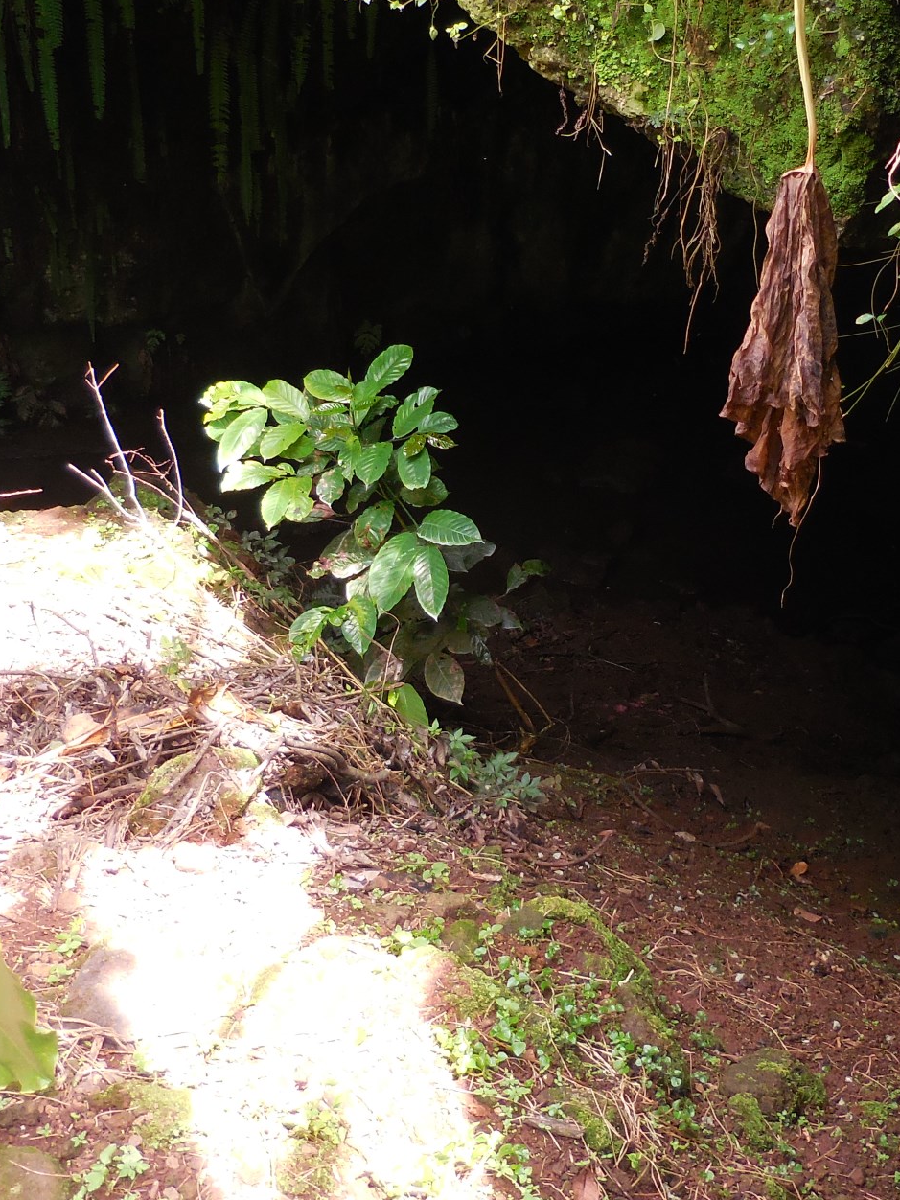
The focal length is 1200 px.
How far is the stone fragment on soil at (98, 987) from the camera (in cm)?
260.9
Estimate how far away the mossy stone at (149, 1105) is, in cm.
236.7
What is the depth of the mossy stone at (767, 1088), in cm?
298.6
